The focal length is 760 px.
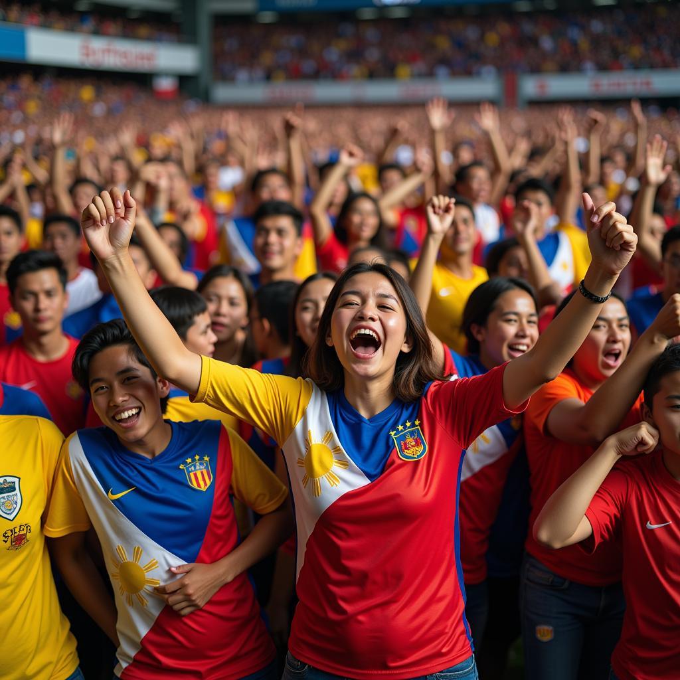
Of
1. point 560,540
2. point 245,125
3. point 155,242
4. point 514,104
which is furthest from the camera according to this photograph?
point 514,104

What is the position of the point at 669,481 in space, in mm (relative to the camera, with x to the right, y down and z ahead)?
(928, 397, 2141)

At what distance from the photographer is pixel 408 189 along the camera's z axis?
5.82 metres

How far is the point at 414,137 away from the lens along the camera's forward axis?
42.7 ft

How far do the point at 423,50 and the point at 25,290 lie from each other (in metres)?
30.7

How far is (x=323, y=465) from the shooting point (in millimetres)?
2010

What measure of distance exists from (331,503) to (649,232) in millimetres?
3057

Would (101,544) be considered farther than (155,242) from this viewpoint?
No

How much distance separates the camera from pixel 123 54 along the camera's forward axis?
27.0 metres

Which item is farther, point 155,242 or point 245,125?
point 245,125

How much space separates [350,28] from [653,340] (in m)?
33.4

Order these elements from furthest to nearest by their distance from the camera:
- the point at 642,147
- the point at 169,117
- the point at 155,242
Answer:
the point at 169,117
the point at 642,147
the point at 155,242

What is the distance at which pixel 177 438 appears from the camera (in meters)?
2.32

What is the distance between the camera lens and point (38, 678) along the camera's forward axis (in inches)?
85.5

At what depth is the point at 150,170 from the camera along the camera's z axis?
5.61 m

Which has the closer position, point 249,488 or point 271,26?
point 249,488

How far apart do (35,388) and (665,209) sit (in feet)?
18.5

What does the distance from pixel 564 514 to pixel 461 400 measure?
1.37 ft

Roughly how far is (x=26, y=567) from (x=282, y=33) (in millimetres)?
33722

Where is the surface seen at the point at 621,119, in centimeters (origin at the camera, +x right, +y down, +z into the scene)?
(766, -598, 2067)

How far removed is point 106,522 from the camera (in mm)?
2184

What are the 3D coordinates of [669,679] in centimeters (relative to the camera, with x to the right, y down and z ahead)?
(89, 91, 205)

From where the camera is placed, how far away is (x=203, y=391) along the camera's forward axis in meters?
2.00
